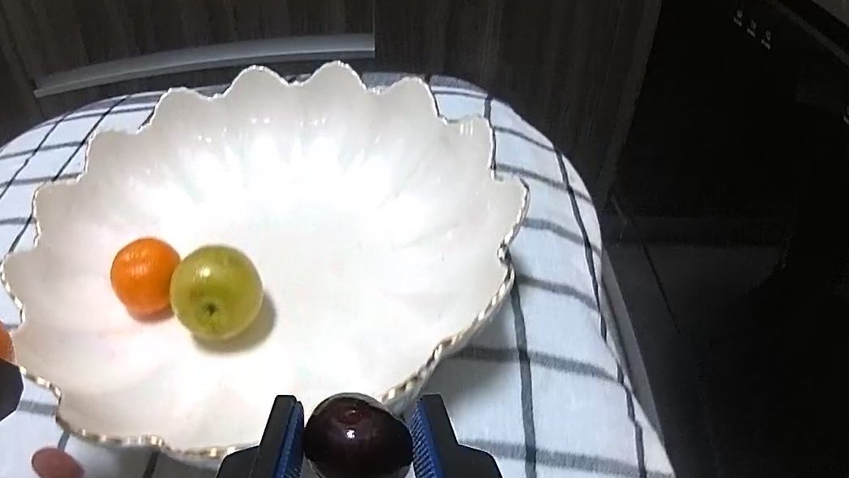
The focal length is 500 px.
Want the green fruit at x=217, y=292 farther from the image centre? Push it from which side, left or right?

right

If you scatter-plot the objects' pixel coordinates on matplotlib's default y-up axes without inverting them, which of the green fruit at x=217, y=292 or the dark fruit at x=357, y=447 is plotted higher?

the dark fruit

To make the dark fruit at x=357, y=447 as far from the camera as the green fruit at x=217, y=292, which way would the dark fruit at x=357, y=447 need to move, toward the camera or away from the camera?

away from the camera

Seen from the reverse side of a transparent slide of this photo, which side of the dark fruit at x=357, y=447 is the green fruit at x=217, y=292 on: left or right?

right

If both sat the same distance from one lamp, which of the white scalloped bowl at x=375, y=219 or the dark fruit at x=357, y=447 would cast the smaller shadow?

the dark fruit

